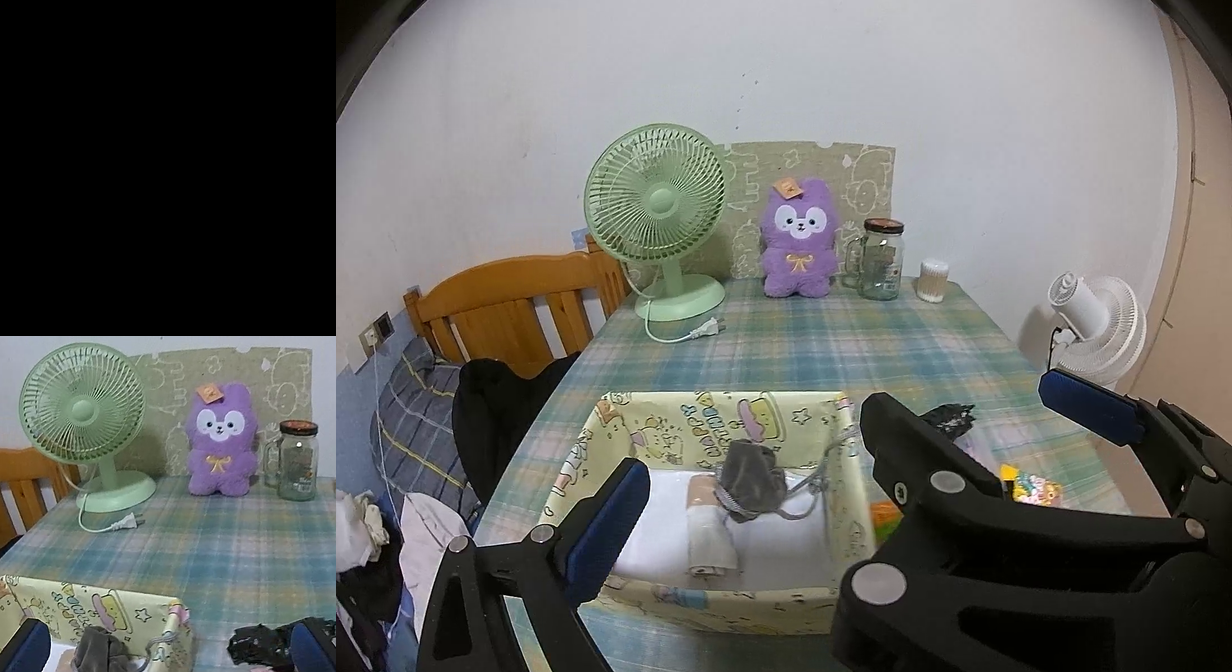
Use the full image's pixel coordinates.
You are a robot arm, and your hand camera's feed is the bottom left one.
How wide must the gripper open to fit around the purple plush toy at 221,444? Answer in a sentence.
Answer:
To fit around the purple plush toy at 221,444, the fingers should spread 13 cm.
